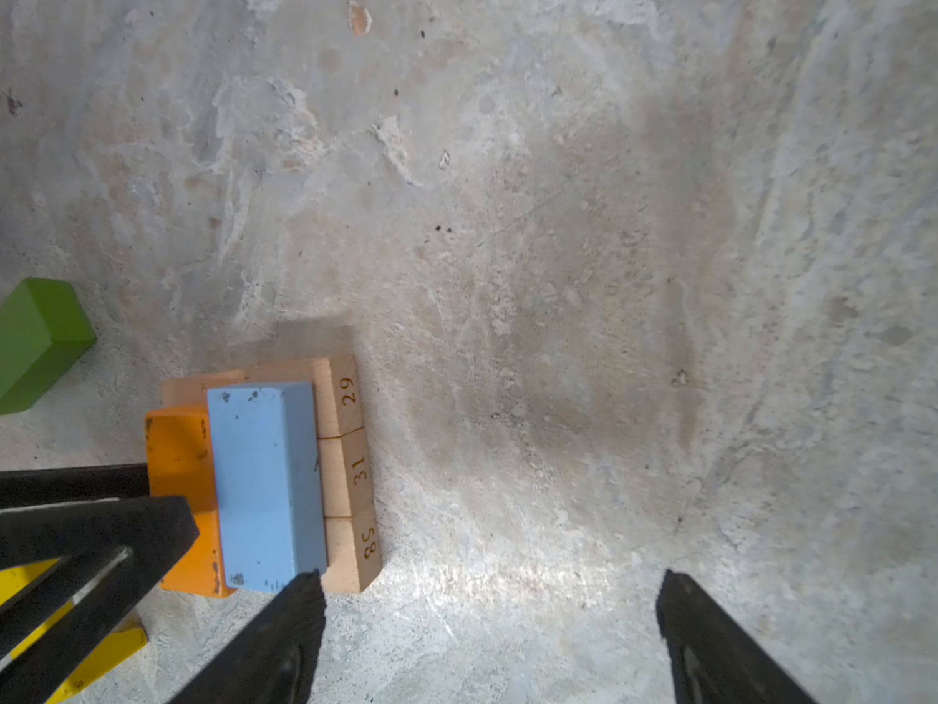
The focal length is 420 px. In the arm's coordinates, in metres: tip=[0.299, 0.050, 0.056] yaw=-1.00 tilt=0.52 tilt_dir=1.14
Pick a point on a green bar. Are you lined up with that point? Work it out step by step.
Green bar: at (33, 338)
Spot straight below the gripper: (525, 518)
Gap right in the image ~ -0.202 m
Gap up in the image ~ 0.055 m
Image right, in the arm's axes = (cos(yaw), sin(yaw)) = (cos(-1.00), sin(-1.00)) = (0.540, -0.841)
Image up, in the arm's axes = (-sin(yaw), cos(yaw)) = (0.841, 0.540)
Move = gap right * image right + gap up * image up = -0.202 * (0.540, -0.841) + 0.055 * (0.841, 0.540) = (-0.063, 0.200) m
New position = tip + move = (0.299, 0.050) + (-0.063, 0.200) = (0.236, 0.250) m
Distance to move = sqrt((-0.063)**2 + 0.200**2) = 0.210 m
Lined up (within 0.02 m)? 0.210 >= 0.02, so no
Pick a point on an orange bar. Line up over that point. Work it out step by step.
Orange bar: at (175, 427)
Spot straight below the gripper: (525, 518)
Gap right in the image ~ -0.110 m
Gap up in the image ~ 0.028 m
Image right, in the arm's axes = (cos(yaw), sin(yaw)) = (cos(-1.00), sin(-1.00)) = (0.540, -0.841)
Image up, in the arm's axes = (-sin(yaw), cos(yaw)) = (0.841, 0.540)
Move = gap right * image right + gap up * image up = -0.110 * (0.540, -0.841) + 0.028 * (0.841, 0.540) = (-0.036, 0.108) m
New position = tip + move = (0.299, 0.050) + (-0.036, 0.108) = (0.263, 0.158) m
Distance to move = sqrt((-0.036)**2 + 0.108**2) = 0.114 m
Already lined up (within 0.02 m)? 0.114 >= 0.02, so no
